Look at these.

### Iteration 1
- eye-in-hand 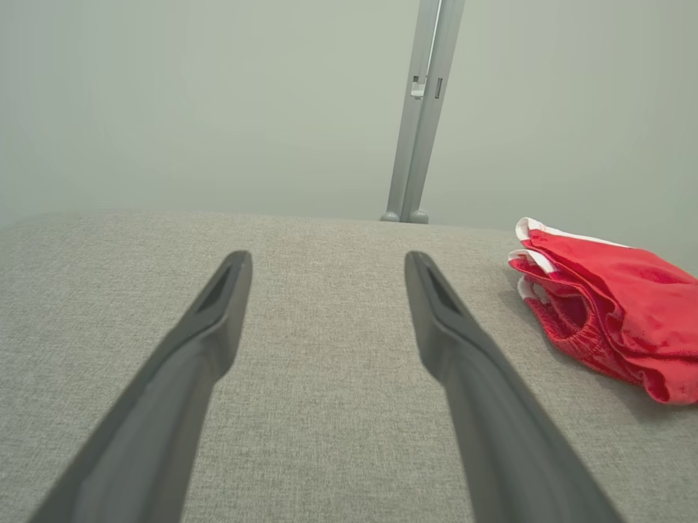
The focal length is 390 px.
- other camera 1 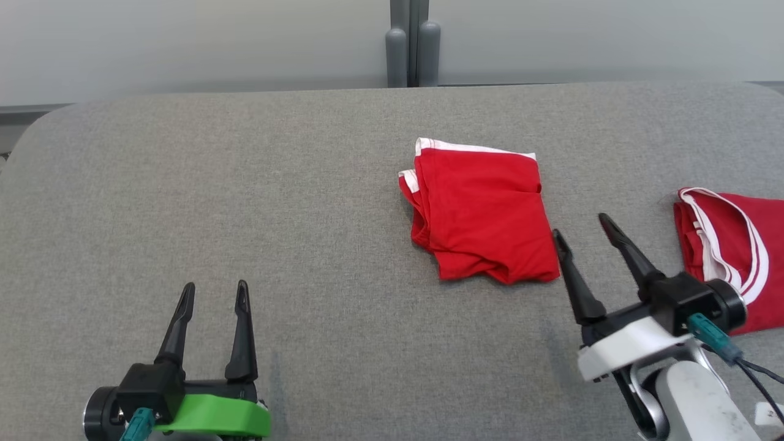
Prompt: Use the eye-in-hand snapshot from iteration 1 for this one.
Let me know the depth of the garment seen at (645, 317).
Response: 258 mm

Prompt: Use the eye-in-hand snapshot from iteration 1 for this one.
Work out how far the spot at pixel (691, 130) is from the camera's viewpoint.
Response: 760 mm


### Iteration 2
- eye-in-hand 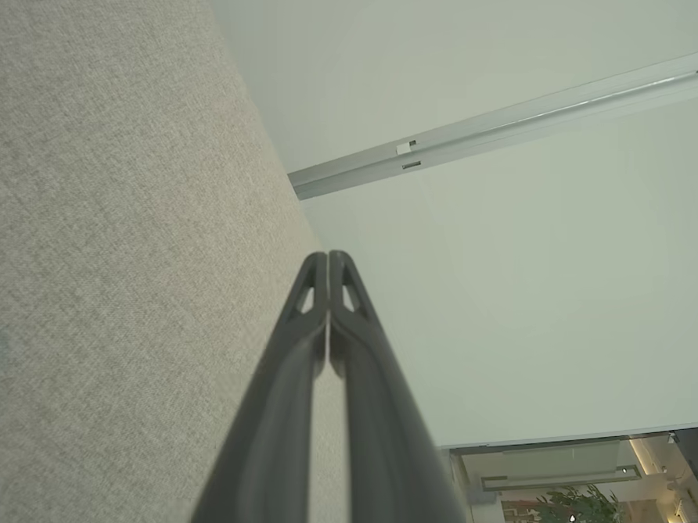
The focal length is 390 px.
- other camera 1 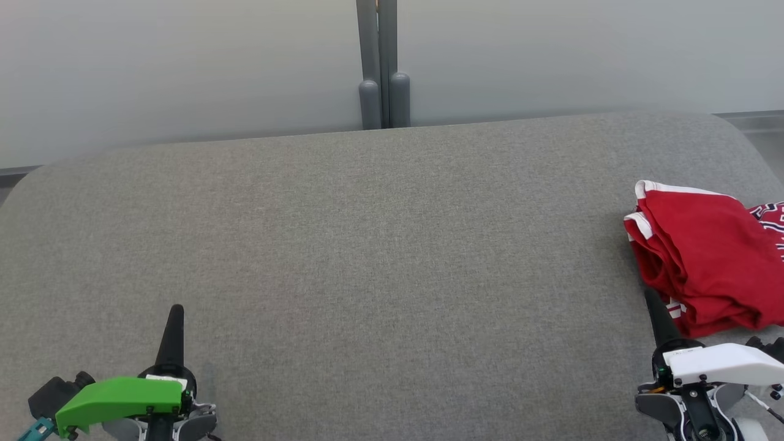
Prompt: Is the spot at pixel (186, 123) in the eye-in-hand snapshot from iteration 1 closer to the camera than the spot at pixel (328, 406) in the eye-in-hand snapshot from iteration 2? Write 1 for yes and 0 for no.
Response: 0

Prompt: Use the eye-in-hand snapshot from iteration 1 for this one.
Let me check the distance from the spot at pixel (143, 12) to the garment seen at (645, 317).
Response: 751 mm

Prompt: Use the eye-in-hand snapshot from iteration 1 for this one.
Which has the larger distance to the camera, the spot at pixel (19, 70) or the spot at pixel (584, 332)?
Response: the spot at pixel (19, 70)

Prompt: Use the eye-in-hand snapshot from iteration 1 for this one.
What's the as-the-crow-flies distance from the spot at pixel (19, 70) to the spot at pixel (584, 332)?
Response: 887 mm

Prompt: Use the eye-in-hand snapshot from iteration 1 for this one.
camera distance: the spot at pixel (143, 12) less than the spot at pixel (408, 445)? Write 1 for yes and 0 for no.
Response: 0

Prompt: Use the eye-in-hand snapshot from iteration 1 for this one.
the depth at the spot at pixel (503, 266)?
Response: 388 mm

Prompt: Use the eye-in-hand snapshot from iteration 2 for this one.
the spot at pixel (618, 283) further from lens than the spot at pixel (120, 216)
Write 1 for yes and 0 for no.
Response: 1

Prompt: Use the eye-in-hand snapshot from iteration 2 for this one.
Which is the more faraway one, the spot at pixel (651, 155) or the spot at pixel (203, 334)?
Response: the spot at pixel (651, 155)

